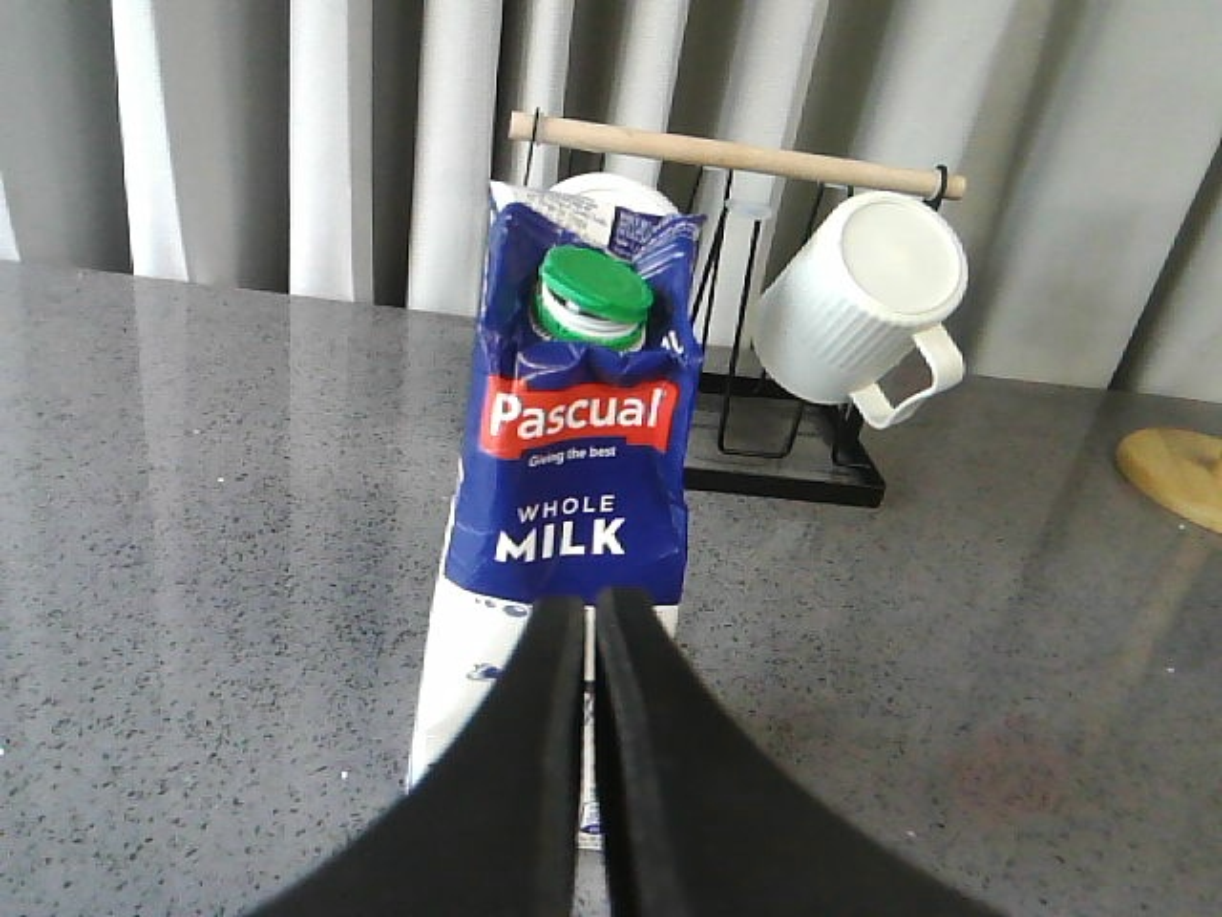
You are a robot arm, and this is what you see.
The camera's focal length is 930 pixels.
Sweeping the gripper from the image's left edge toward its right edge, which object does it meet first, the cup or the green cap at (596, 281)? the green cap
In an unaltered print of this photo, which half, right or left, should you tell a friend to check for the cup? right
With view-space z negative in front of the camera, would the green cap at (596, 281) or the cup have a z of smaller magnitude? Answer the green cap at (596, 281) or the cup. the green cap
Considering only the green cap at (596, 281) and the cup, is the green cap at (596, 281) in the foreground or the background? the foreground
